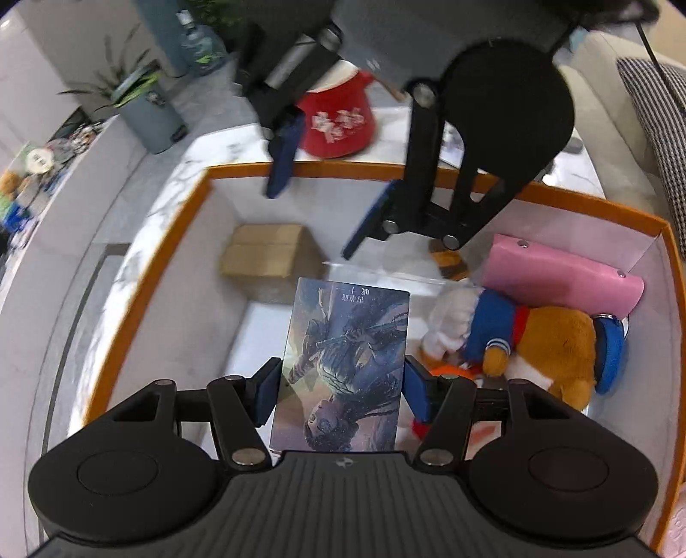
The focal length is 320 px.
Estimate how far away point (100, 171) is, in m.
1.128
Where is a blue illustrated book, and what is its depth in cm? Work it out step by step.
Pixel: (343, 365)
Endpoints: (283, 364), (402, 376)
Apparent size = √((402 − 283)² + (376 − 364)²) = 120 px
Actual size ≈ 4.9 cm
Depth = focal length × actual size / apparent size = 320 × 4.9 / 120 = 13.1 cm
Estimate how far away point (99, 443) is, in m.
0.052
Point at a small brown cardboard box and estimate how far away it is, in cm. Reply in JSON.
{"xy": [270, 258], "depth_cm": 23.5}
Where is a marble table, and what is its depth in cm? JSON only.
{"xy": [189, 163], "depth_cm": 45.6}
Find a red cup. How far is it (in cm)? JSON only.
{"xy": [339, 120], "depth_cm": 29.7}
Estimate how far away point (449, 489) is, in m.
0.052
